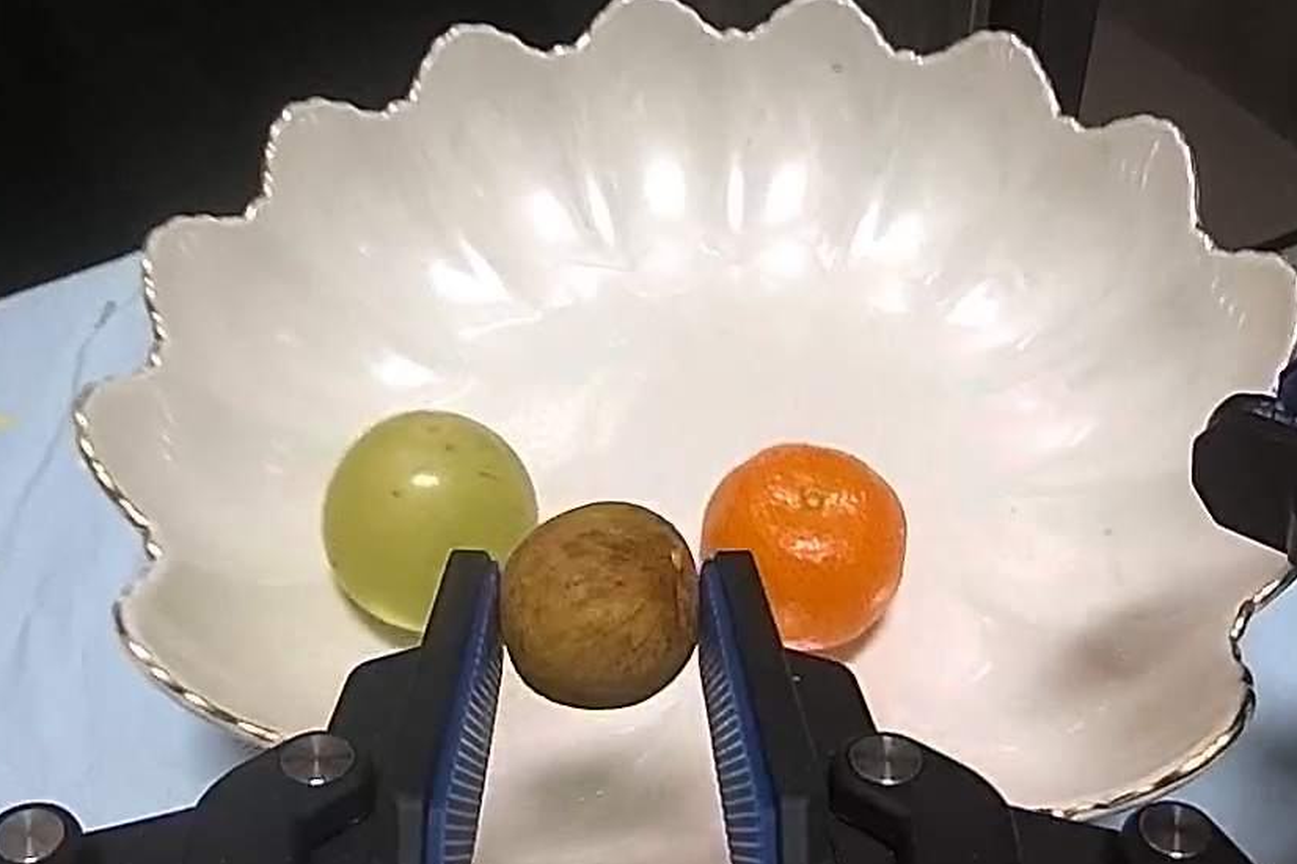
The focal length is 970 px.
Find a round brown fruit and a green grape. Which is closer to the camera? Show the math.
Round brown fruit: pixel (599, 622), depth ≈ 10.6 cm
Green grape: pixel (426, 512), depth ≈ 19.1 cm
Depths: 10.6 < 19.1
Answer: round brown fruit
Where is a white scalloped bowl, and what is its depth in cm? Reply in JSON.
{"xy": [1004, 274], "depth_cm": 27.0}
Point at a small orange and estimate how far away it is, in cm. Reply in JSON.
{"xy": [803, 544], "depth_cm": 18.5}
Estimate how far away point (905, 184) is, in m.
0.29
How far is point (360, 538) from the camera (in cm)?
19.1
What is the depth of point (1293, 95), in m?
0.83
